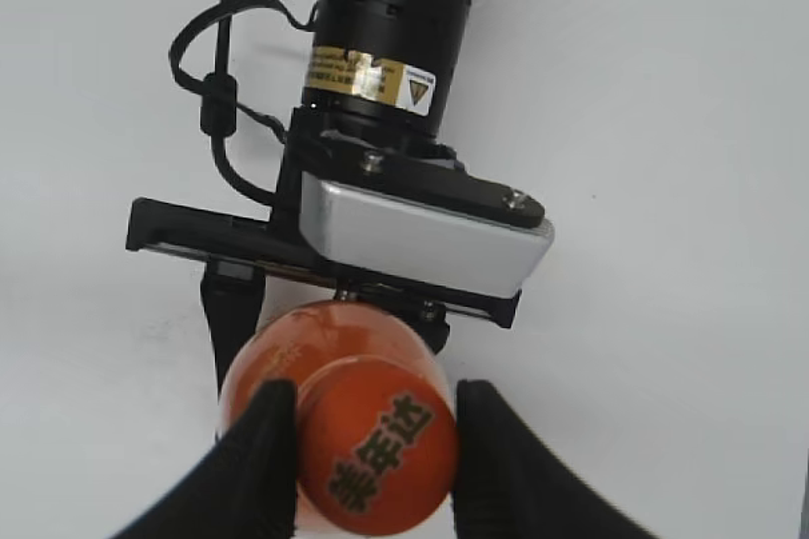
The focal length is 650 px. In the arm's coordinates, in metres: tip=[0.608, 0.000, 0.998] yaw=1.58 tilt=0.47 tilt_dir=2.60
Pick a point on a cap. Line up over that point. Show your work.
Cap: at (381, 448)
Where the gripper would land: (378, 435)
Gap right in the image ≈ -0.003 m
Gap up in the image ≈ 0.001 m
Image right, in the arm's axes = (cos(yaw), sin(yaw)) = (cos(1.58), sin(1.58)) = (-0.009, 1.000)
Image up, in the arm's axes = (-sin(yaw), cos(yaw)) = (-1.000, -0.009)
Move = gap right × image right + gap up × image up = -0.003 × (-0.009, 1.000) + 0.001 × (-1.000, -0.009) = (-0.001, -0.003) m
New position = tip + move = (0.608, 0.000) + (-0.001, -0.003) = (0.607, -0.003) m
Length of the move = √((-0.001)² + (-0.003)²) = 0.003 m
Lined up to begin with (within 0.02 m)? 0.003 < 0.02, so yes
